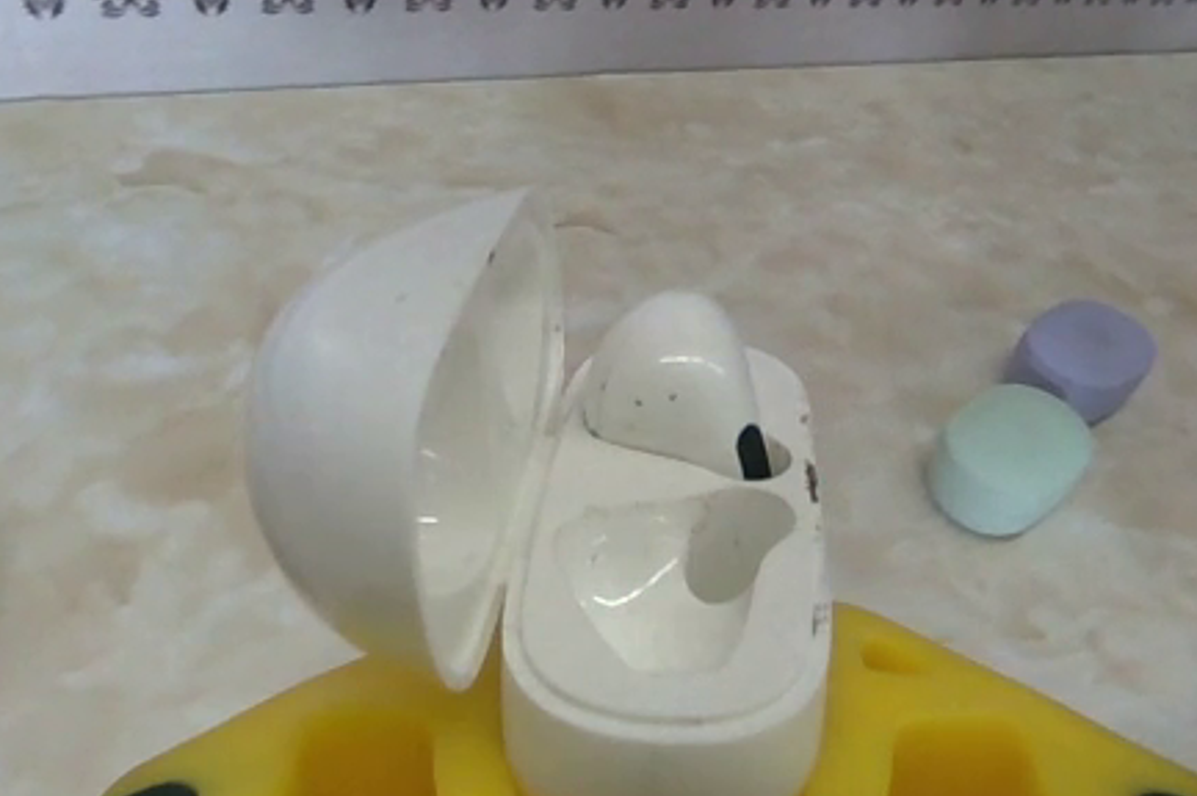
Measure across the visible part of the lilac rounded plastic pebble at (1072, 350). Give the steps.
Physical size ≈ 4.6 cm
Opposite edges: (1026, 326), (1141, 386)
Size in pixels = √((1141 − 1026)² + (386 − 326)²) = 130 px
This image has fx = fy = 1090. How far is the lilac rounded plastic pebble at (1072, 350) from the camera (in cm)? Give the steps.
Distance from the camera = focal length × physical size / size in pixels = 1090 × 4.6 / 130 = 38.6 cm
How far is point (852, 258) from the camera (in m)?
0.456
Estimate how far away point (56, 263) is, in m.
0.360
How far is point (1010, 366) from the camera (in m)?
0.409
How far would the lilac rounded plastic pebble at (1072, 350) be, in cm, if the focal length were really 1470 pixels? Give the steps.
Distance from the camera = focal length × physical size / size in pixels = 1470 × 4.6 / 130 = 52.0 cm
